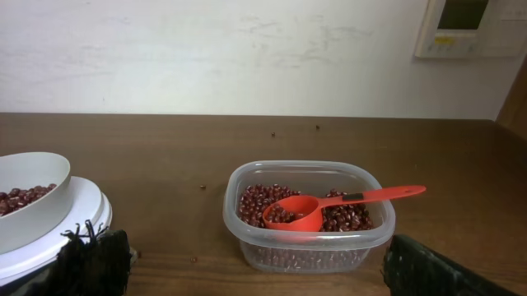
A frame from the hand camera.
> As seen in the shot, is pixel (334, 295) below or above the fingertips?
below
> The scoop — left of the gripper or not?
nope
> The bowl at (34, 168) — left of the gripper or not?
yep
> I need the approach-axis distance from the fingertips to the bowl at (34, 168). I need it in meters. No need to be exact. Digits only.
0.19
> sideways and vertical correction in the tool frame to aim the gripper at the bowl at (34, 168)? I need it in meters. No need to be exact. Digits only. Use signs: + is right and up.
[-0.26, -0.08]
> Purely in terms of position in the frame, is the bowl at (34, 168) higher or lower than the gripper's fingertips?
higher
